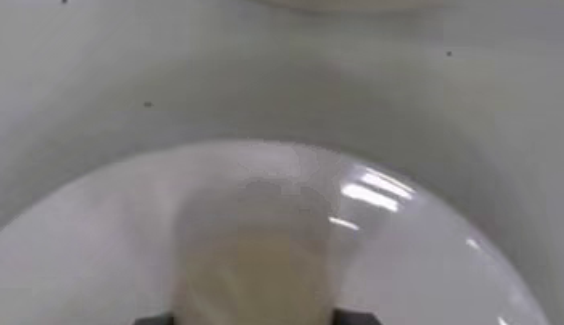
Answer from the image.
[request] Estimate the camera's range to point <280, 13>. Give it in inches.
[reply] Depth: 10.4 inches.
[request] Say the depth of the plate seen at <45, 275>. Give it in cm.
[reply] Estimated at 21.0 centimeters.
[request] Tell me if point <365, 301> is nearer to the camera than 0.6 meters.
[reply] yes
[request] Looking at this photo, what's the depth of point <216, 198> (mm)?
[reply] 227 millimeters, roughly.
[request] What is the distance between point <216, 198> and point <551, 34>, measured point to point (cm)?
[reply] Straight line: 20.2 centimeters.
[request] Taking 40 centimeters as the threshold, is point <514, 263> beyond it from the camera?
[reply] no
